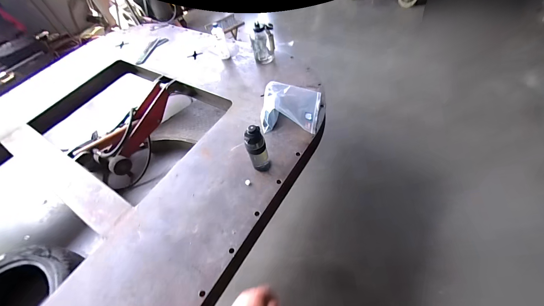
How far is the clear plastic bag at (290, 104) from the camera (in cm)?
122.3
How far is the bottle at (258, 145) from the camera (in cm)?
100.8
